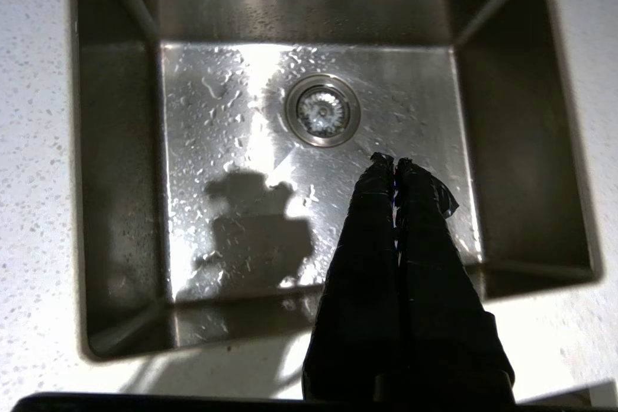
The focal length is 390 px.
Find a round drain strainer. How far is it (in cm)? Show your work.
Location: (322, 113)
Endpoints: (285, 110), (359, 110)
Size in pixels = 359 - 285 = 74 px
True size: about 11.1 cm
Distance = focal length * true size / size in pixels = 390 * 11.1 / 74 = 58.5 cm
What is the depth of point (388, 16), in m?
0.548
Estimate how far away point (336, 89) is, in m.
0.590
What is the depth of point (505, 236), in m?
0.559
